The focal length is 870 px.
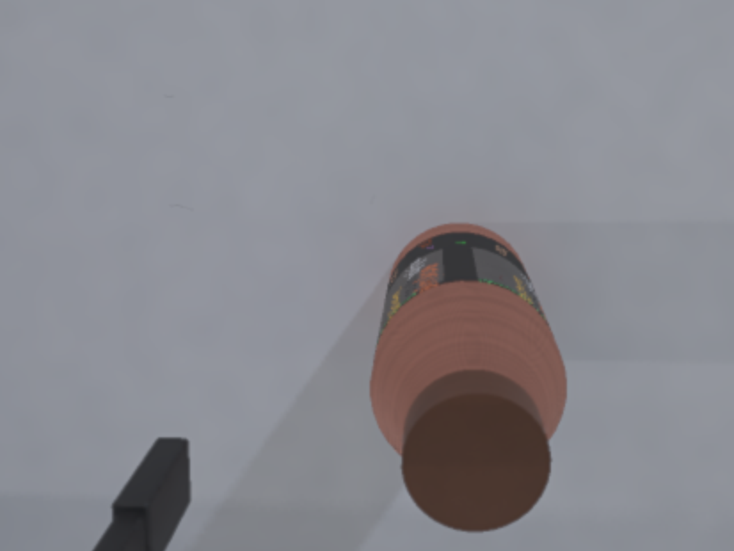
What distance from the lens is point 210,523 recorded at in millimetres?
324

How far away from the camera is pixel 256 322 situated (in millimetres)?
303

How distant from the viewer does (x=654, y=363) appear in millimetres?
296

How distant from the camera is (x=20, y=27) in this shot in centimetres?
28.3

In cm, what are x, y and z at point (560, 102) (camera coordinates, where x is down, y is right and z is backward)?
(-5.6, 6.3, -27.6)

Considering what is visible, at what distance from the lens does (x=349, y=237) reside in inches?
11.53

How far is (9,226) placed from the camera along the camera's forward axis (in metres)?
0.301

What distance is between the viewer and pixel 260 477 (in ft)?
1.042

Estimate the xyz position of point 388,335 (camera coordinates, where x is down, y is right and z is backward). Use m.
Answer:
(0.014, 0.005, -0.209)

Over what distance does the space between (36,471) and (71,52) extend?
14.8 cm

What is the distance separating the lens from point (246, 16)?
277 mm

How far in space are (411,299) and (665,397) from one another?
12.9 centimetres

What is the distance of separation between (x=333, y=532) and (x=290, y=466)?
0.097 ft

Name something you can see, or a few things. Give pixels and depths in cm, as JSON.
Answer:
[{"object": "bottle", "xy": [468, 379], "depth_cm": 17.8}]
